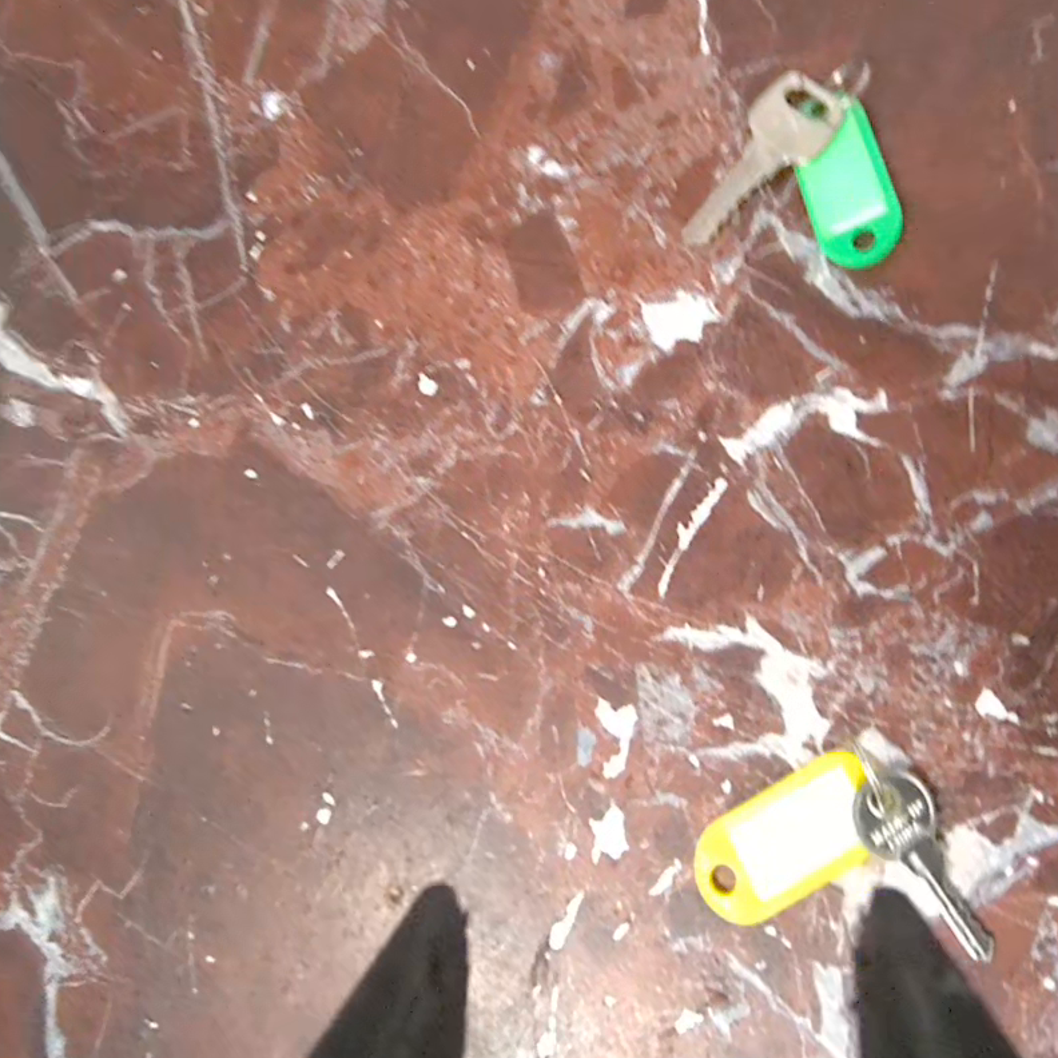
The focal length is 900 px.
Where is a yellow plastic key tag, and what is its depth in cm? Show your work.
Location: (784, 842)
Edge pixels: (702, 893), (856, 801)
Span in pixels = sqrt((856 - 702)**2 + (893 - 801)**2) = 179 px
Physical span ~ 4.1 cm
Distance = focal length * physical span / span in pixels = 900 * 4.1 / 179 = 20.6 cm
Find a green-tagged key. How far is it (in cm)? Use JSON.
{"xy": [811, 134], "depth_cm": 24.4}
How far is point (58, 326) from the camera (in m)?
0.326
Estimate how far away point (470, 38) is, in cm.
29.6
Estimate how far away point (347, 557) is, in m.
0.264
